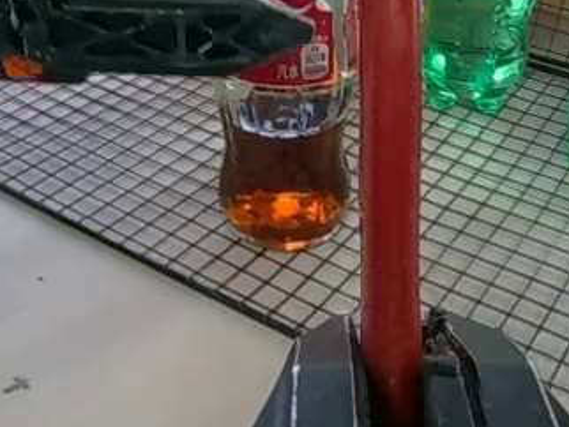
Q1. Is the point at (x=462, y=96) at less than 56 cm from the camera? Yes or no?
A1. Yes

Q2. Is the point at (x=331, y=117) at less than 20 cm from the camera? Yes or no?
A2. No

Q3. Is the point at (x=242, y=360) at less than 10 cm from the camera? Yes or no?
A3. No

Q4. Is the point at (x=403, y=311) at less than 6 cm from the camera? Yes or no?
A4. No

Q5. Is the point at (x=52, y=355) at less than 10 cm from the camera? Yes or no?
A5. No

